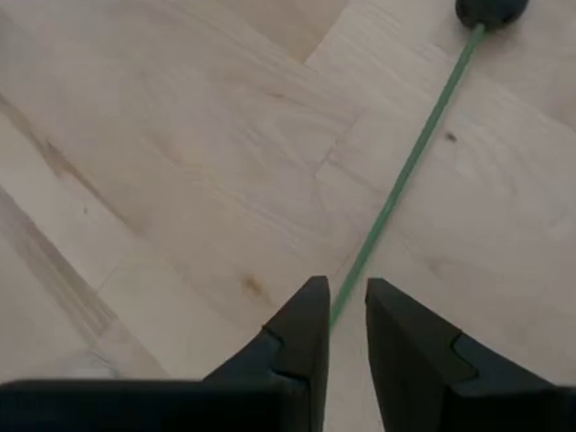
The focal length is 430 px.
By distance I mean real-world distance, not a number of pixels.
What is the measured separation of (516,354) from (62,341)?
10.37 inches

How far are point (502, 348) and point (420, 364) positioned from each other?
0.16 meters

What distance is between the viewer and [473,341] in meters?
0.07

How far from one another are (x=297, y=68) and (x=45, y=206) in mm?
190

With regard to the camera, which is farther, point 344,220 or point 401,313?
point 344,220

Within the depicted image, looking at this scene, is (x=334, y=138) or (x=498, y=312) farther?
(x=334, y=138)

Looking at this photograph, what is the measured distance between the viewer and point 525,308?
0.19 m

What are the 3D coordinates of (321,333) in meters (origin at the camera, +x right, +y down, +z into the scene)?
(0.006, 0.021, 0.074)

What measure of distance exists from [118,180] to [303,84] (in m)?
0.13

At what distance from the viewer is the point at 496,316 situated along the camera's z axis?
0.20 meters

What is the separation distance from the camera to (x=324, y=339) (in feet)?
0.25

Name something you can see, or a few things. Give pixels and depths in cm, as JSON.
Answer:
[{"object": "dark bud", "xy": [491, 1], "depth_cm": 18.8}]

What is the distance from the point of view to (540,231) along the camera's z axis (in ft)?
0.64

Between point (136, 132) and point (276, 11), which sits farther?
point (136, 132)

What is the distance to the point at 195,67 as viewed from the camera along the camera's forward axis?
0.865 feet

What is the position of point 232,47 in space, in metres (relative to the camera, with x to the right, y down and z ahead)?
(-0.033, -0.101, 0.257)

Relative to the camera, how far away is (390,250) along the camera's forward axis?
21.5 cm

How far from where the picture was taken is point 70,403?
35 mm
